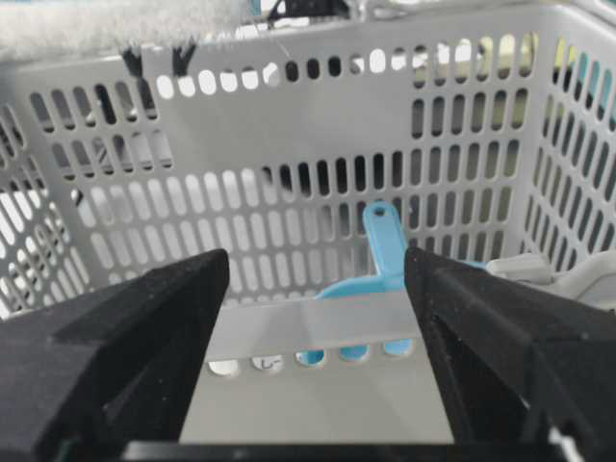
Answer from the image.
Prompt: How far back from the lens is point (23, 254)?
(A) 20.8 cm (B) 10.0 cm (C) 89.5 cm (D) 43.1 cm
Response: (D) 43.1 cm

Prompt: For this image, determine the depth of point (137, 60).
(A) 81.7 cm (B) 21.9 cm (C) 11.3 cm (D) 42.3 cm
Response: (D) 42.3 cm

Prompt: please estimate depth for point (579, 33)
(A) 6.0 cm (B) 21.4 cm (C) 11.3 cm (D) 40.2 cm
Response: (D) 40.2 cm

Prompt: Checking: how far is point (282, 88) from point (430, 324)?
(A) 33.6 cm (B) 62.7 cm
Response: (A) 33.6 cm

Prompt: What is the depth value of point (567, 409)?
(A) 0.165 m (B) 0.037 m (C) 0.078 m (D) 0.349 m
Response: (C) 0.078 m

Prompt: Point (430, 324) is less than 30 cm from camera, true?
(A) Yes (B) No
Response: (A) Yes

